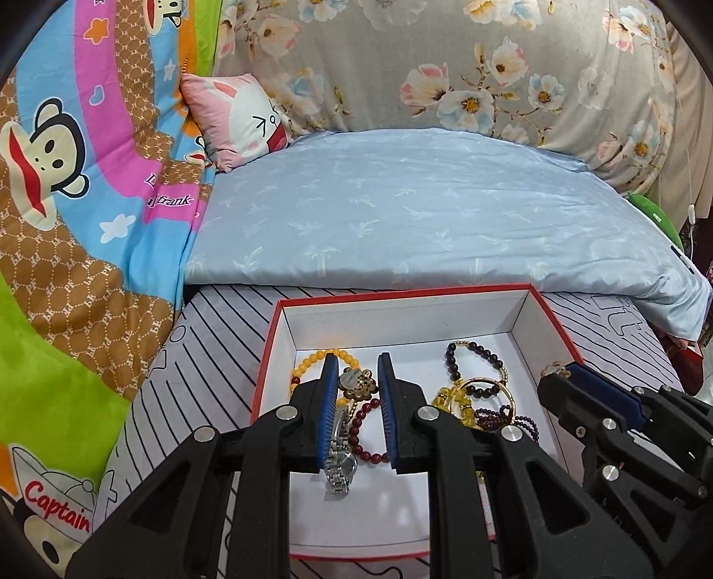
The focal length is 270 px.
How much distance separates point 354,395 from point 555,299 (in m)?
0.28

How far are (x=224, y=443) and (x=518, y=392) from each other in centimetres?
23.4

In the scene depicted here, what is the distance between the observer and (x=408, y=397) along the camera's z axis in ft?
0.29

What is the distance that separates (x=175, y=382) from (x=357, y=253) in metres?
0.25

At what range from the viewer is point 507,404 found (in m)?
0.20

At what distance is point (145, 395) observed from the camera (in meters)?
0.20

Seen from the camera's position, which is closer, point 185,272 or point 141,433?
point 141,433

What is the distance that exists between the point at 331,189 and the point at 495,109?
79.3cm

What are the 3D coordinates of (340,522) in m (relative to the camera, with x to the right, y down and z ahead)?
(-0.011, 0.158, 0.135)

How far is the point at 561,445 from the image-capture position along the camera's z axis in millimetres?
153

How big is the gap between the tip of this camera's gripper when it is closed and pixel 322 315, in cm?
10.2

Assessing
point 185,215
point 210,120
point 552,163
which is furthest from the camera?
point 552,163

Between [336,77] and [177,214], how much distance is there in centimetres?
75.5

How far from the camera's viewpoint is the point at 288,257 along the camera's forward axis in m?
0.32

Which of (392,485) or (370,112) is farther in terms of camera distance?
(370,112)

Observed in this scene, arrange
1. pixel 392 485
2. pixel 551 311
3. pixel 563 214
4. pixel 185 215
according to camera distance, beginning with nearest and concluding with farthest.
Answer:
pixel 392 485 → pixel 551 311 → pixel 185 215 → pixel 563 214

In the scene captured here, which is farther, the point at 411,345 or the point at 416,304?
the point at 411,345

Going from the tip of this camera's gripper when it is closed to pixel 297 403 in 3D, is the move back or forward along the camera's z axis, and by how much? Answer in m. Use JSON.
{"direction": "back", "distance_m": 0.043}

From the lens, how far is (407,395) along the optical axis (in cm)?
8.9

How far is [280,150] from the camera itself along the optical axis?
32.84 inches

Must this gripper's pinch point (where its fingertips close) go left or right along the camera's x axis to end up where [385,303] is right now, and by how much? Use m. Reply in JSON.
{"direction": "right", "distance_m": 0.024}

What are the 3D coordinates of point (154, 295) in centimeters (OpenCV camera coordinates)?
(-26.1, 0.7, 28.4)

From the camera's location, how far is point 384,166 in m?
0.59

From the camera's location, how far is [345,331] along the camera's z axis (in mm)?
240

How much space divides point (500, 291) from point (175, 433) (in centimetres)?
31.7

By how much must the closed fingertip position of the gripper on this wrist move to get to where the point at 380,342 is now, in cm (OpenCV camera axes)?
(2.2, 1.5, 12.0)

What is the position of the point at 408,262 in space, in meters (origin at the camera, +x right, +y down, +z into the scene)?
(0.057, -0.030, 0.300)
